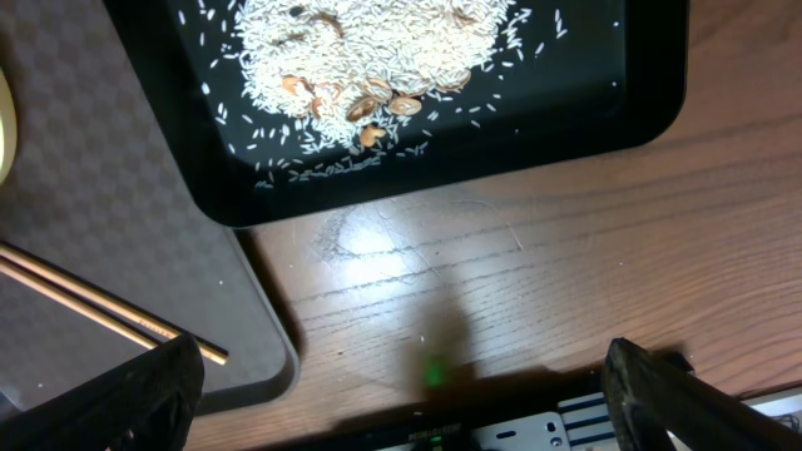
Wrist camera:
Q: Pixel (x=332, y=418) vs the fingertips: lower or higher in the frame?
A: lower
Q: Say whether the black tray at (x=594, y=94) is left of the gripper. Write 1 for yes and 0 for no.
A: 0
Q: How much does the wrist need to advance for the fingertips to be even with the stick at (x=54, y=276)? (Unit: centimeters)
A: about 18.9 cm
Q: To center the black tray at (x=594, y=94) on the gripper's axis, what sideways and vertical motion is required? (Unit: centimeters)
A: right: 11.6 cm / up: 4.1 cm
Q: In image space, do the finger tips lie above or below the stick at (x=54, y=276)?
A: below
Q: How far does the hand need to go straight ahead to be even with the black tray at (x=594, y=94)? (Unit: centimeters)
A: about 17.9 cm
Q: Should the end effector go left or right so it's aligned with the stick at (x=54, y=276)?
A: left
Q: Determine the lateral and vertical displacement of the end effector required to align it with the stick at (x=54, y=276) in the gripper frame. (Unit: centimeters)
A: left: 26.3 cm / down: 9.3 cm
